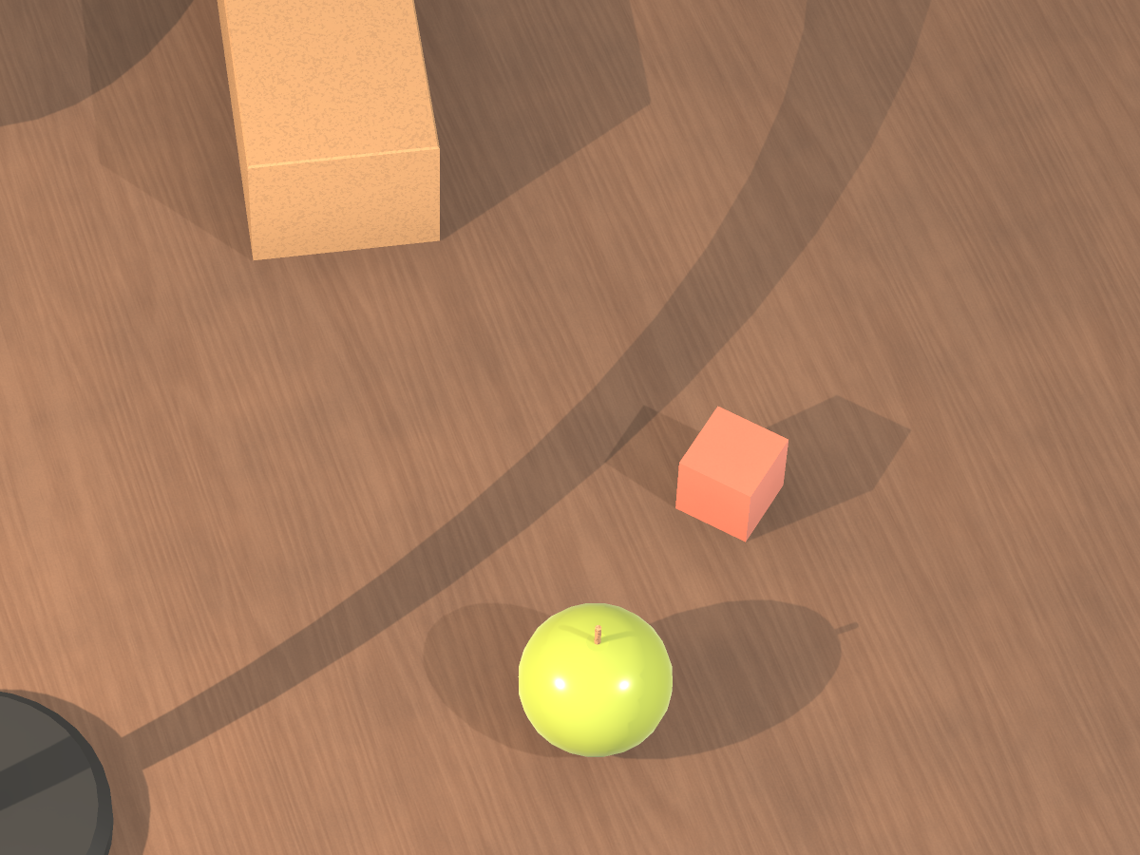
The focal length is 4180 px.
How much distance lies between the block @ <731, 473> and point <1047, 57>, point to point? Use metres. Answer: 0.29
Checking: how far is the block @ <731, 473> from my camera right now? Use metres. Answer: 1.68
camera to point <1047, 57> distance pls
Use metres. Answer: 1.85
Roughly how far is point <709, 449> from point <525, 697> in the actual scene? Use metres. Answer: 0.14
What is the depth value of point <709, 449>? Use metres. Answer: 1.68
